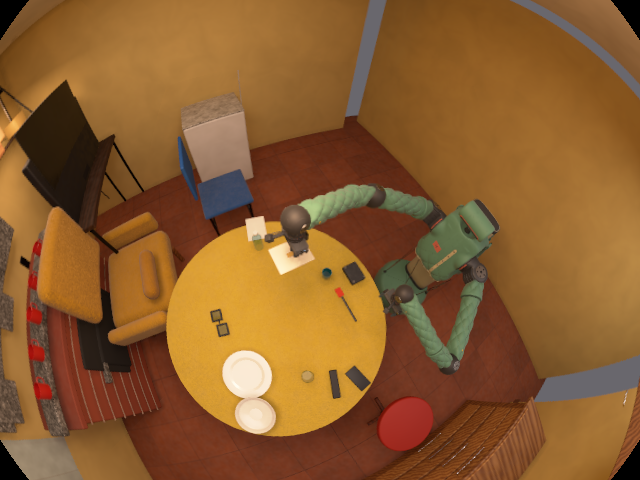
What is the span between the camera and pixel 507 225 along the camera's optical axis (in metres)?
1.892

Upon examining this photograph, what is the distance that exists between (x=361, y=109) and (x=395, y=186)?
1.576 m

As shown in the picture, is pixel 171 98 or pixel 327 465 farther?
pixel 171 98

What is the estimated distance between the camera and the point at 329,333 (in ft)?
4.013

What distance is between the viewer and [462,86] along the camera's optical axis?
5.532 ft

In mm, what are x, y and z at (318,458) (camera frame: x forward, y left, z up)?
(1302, 13, -1864)

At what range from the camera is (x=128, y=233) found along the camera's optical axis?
1.452 m

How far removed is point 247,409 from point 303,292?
0.771m

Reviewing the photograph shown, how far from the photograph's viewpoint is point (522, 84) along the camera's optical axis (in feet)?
3.607

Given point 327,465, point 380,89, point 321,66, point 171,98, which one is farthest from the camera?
point 380,89

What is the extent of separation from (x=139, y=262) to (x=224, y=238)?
2.372ft

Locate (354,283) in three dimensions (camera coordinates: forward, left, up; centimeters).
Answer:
(135.6, -21.0, -26.5)

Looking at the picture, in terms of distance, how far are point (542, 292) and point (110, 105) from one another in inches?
197.45

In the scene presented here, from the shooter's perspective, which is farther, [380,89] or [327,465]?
[380,89]

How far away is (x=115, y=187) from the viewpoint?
206.1 centimetres

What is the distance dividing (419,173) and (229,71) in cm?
272.2

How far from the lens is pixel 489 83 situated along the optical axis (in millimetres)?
1399

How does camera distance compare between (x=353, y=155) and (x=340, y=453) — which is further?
(x=353, y=155)

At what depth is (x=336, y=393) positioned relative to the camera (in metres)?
1.042

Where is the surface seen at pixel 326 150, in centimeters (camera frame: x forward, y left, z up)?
(306.4, -9.2, 127.3)

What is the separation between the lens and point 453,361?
879 mm

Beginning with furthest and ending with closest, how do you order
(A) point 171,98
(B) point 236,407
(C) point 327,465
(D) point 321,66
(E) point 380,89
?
(E) point 380,89, (D) point 321,66, (A) point 171,98, (C) point 327,465, (B) point 236,407

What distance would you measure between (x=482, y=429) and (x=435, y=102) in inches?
130.22
